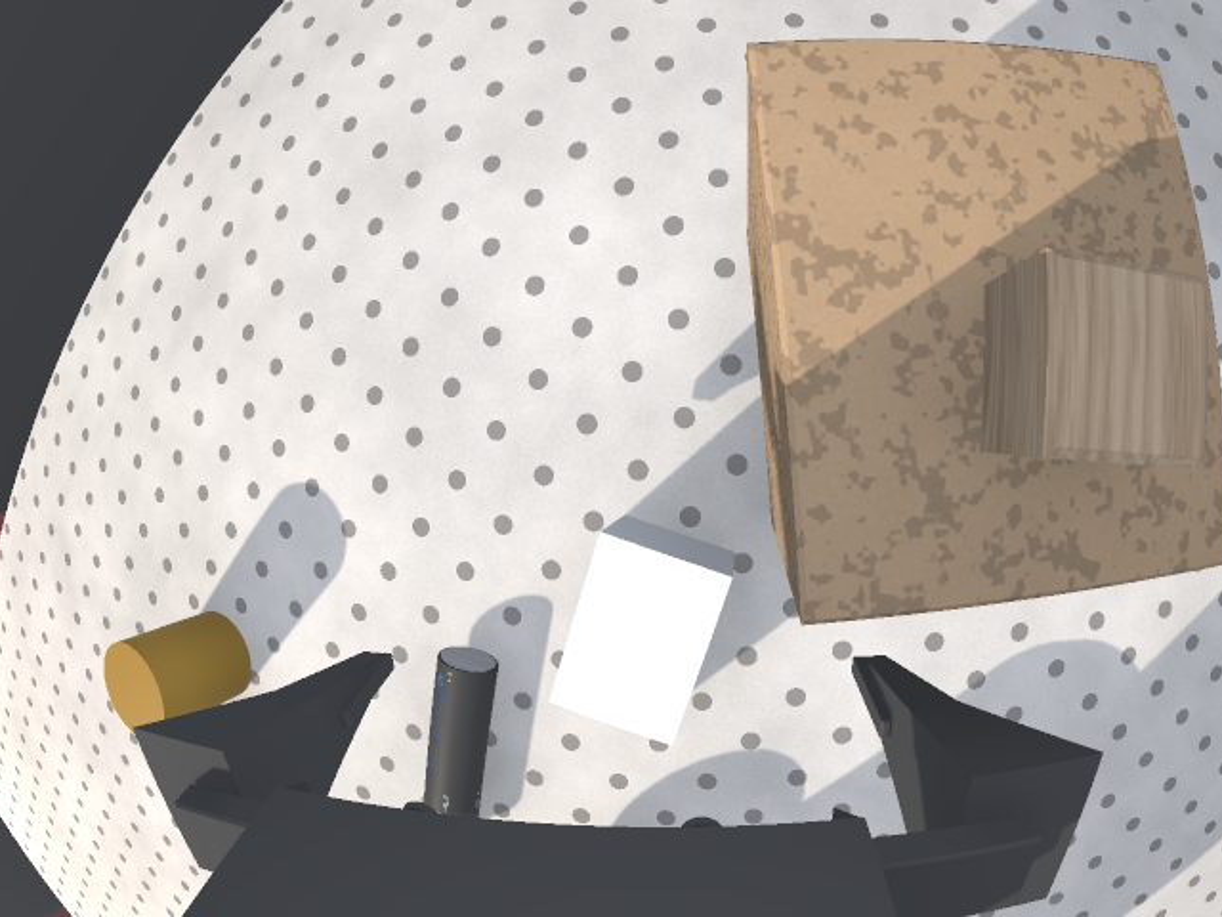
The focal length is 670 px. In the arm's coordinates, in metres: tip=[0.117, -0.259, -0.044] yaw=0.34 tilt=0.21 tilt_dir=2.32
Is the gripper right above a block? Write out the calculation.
Block: at (642, 627)
Going straight down, the gripper lands at: (630, 641)
Gap right in the picture ~ 0.002 m
Gap up in the picture ~ 0.003 m
Picture right, in the arm's axes = (cos(yaw), sin(yaw)) = (cos(0.34), sin(0.34)) = (0.943, 0.333)
Picture up, in the arm's axes = (-sin(yaw), cos(yaw)) = (-0.333, 0.943)
Move = gap right * picture right + gap up * picture up = 0.002 * (0.943, 0.333) + 0.003 * (-0.333, 0.943) = (0.001, 0.003) m
New position = tip + move = (0.117, -0.259) + (0.001, 0.003) = (0.118, -0.256) m
Length of the move = sqrt(0.001**2 + 0.003**2) = 0.003 m
Lined up (within 0.02 m)? 0.003 < 0.02, so yes
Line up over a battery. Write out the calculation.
Battery: at (459, 730)
Going straight down, the gripper lands at: (630, 641)
Gap right in the picture ~ -0.055 m
Gap up in the picture ~ -0.035 m
Picture right, in the arm's axes = (cos(yaw), sin(yaw)) = (cos(0.34), sin(0.34)) = (0.943, 0.333)
Picture up, in the arm's axes = (-sin(yaw), cos(yaw)) = (-0.333, 0.943)
Move = gap right * picture right + gap up * picture up = -0.055 * (0.943, 0.333) + (-0.035) * (-0.333, 0.943) = (-0.040, -0.051) m
New position = tip + move = (0.117, -0.259) + (-0.040, -0.051) = (0.077, -0.310) m
Length of the move = sqrt((-0.040)**2 + (-0.051)**2) = 0.065 m
Lined up already (within 0.02 m)? 0.065 >= 0.02, so no
